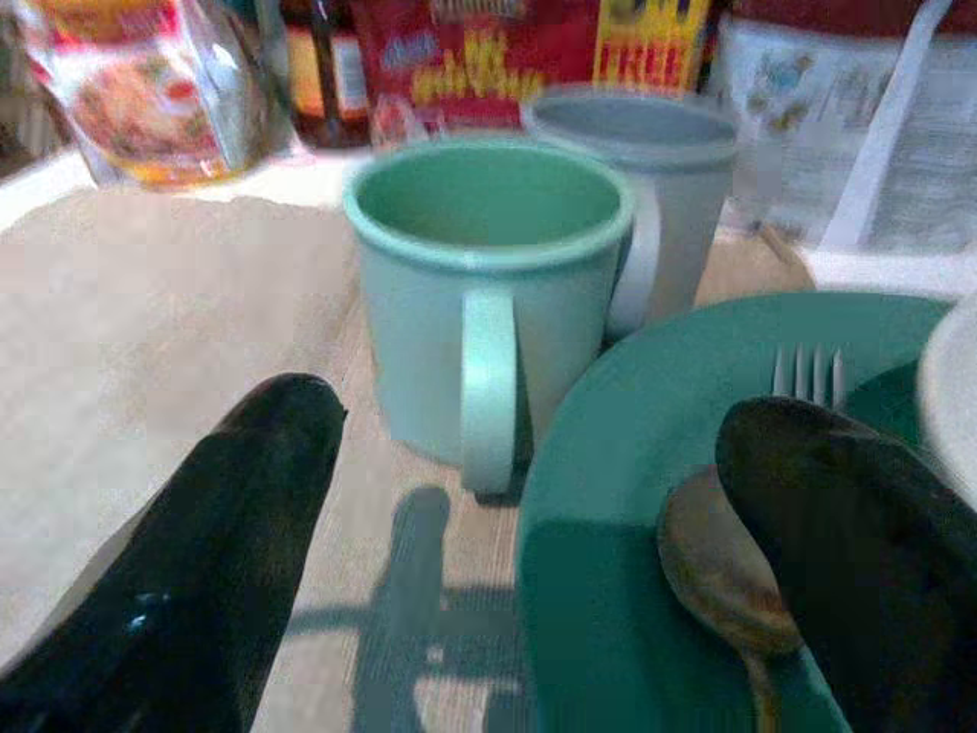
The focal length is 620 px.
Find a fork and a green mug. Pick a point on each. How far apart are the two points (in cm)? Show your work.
Fork: pixel (809, 385), depth: about 19.7 cm
Green mug: pixel (493, 237), depth: about 20.6 cm
Difference across the image: about 11.2 cm
Depth difference = 20.6 - 19.7 = 0.9 cm
Distance = sqrt(difference across the image^2 + depth difference^2) = sqrt(11.2^2 + 0.9^2) = 11.2 cm
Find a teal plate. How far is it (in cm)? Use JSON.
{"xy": [622, 660], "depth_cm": 13.5}
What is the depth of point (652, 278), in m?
0.187
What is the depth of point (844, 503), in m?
0.072
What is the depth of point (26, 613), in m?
0.159
